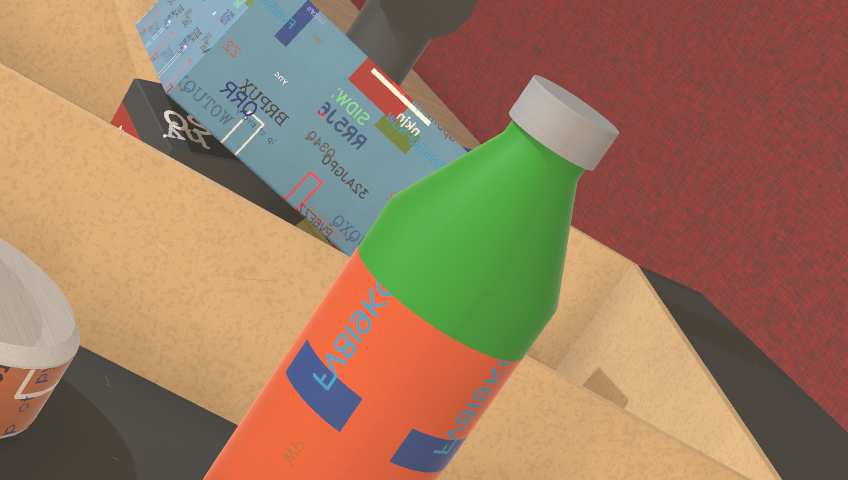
Euclidean the bottle at pixel [429, 309]–the box at pixel [296, 106]: 6 inches
deeper of the bottle at pixel [429, 309] and the box at pixel [296, 106]: the box
greater camera distance (the point at [412, 79], the point at [355, 86]): the point at [412, 79]
the point at [275, 186] depth estimate: 24 inches
foreground pick, the point at [810, 273] vs the point at [560, 219]: the point at [560, 219]
the point at [649, 118] z distance from camera: 172 inches
estimated depth of the point at [215, 32]: 24 inches
measured distance the point at [355, 86] to the point at [215, 32]: 2 inches
